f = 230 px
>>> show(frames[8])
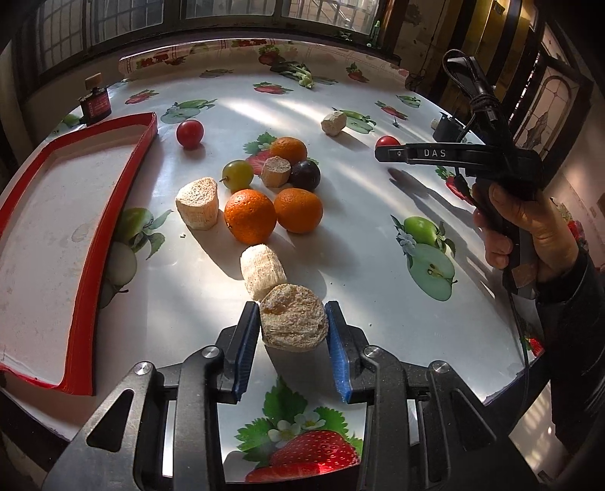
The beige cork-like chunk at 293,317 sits 4.1 inches from the camera.
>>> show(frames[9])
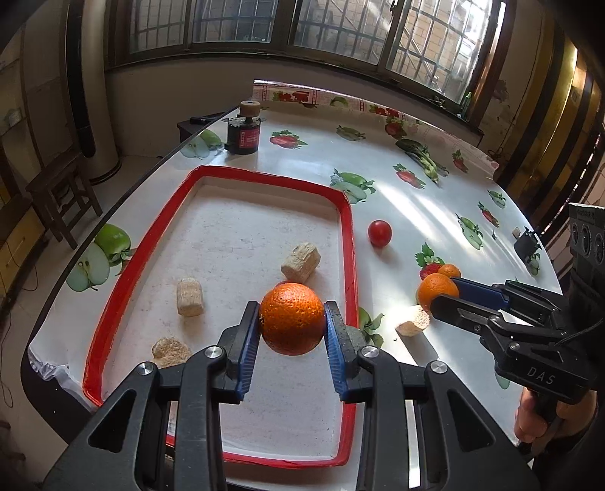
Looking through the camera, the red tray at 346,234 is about 10.4 inches away.
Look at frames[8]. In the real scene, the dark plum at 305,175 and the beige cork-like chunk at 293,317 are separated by 5.0 inches, point to point.
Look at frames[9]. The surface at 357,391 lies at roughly 2.5 inches from the camera.
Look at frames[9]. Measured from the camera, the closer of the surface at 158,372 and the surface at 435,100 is the surface at 158,372.
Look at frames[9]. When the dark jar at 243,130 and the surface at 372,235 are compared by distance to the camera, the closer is the surface at 372,235.
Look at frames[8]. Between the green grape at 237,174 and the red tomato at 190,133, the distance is 3.7 inches.
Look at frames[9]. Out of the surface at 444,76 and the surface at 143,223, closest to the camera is the surface at 143,223.
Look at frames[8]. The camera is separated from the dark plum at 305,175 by 7.5 inches.
